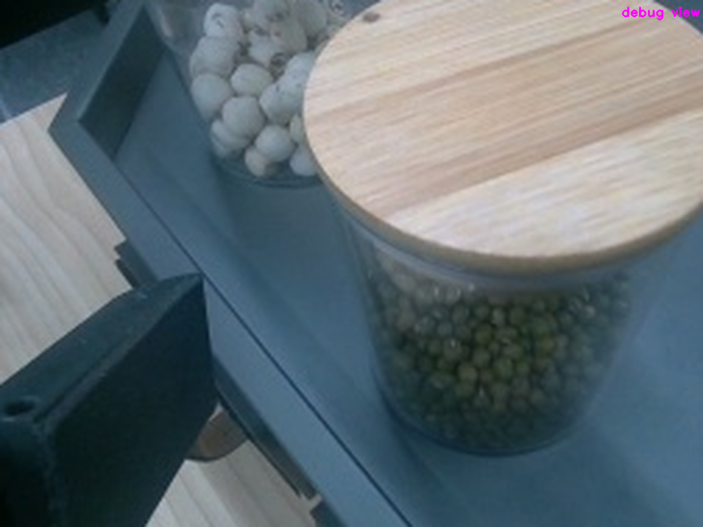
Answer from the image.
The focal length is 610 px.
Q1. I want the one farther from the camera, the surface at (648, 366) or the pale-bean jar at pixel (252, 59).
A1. The pale-bean jar at pixel (252, 59)

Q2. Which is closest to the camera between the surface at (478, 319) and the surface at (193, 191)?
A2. The surface at (478, 319)

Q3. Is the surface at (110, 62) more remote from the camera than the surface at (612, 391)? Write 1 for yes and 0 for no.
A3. 1

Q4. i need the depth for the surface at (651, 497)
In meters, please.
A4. 0.129 m

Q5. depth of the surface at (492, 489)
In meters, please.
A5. 0.136 m

